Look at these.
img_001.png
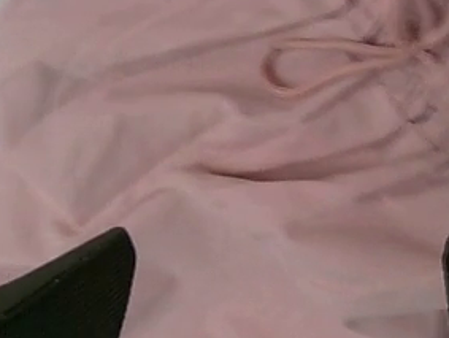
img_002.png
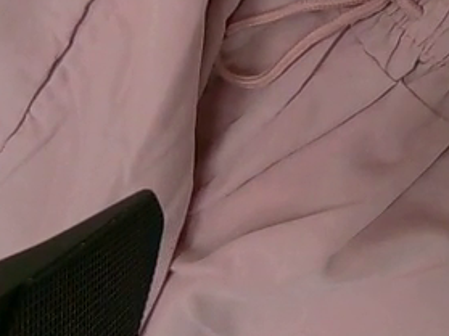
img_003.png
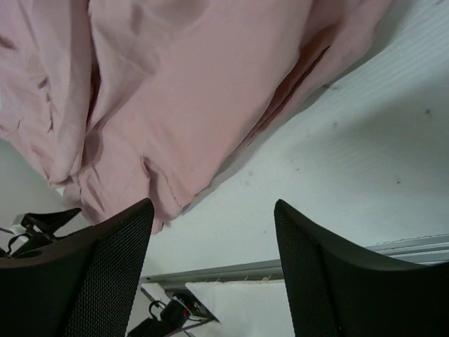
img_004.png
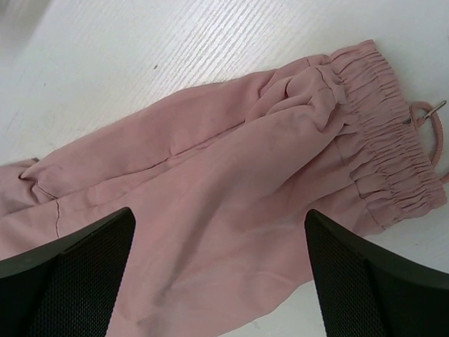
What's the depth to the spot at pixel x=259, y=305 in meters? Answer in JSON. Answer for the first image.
{"estimate_m": 0.381}
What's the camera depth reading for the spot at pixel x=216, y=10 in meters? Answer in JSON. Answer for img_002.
{"estimate_m": 0.269}
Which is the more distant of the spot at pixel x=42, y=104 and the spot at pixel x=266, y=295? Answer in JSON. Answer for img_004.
{"estimate": "spot at pixel x=42, y=104"}
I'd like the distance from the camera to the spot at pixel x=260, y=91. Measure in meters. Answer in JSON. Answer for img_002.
{"estimate_m": 0.284}
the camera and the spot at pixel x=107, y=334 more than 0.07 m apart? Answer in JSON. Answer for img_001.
{"estimate": true}
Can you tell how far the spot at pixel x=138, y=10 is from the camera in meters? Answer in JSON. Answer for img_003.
{"estimate_m": 0.177}
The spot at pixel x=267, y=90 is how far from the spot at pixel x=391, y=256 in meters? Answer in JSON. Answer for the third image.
{"estimate_m": 0.174}
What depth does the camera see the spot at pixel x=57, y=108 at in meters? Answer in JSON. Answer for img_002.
{"estimate_m": 0.301}
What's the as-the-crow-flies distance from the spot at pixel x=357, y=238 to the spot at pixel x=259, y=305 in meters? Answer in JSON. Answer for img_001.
{"estimate_m": 0.095}
